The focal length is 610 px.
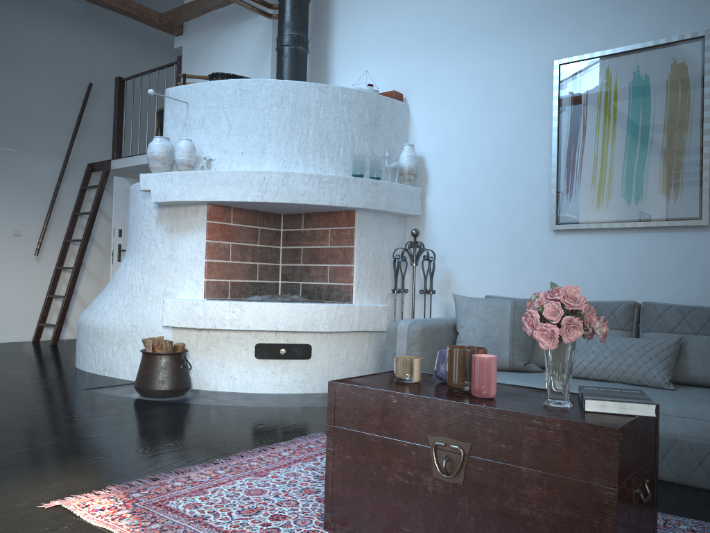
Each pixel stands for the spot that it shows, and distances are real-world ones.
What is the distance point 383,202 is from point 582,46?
1746 mm

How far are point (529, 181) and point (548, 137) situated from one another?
33 centimetres

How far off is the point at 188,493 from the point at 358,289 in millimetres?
2558

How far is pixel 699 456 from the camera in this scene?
2.57 meters

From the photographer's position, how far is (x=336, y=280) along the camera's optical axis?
477 cm

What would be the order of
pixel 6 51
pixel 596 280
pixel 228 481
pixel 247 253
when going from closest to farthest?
pixel 228 481, pixel 596 280, pixel 247 253, pixel 6 51

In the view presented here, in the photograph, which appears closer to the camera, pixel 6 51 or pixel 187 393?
pixel 187 393

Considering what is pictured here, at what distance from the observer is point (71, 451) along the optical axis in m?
2.84

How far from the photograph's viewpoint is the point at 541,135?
4.38 m

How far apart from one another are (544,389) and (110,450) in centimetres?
202

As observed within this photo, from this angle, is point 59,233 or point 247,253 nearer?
point 247,253

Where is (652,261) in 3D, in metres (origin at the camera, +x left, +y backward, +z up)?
(-1.88, -3.90, 0.03)

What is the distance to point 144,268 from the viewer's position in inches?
192

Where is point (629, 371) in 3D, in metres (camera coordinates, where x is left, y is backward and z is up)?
(-1.38, -3.10, -0.53)

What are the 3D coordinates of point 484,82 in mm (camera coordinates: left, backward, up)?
(-983, -4675, 1394)

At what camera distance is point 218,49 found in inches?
251

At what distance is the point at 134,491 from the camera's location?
2319 mm

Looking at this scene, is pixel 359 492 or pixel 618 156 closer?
pixel 359 492

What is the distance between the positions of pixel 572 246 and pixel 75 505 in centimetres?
336

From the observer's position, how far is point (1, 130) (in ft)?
23.2

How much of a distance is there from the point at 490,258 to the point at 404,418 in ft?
9.56

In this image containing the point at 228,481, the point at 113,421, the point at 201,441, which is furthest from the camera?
the point at 113,421

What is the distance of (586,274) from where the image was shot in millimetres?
4150
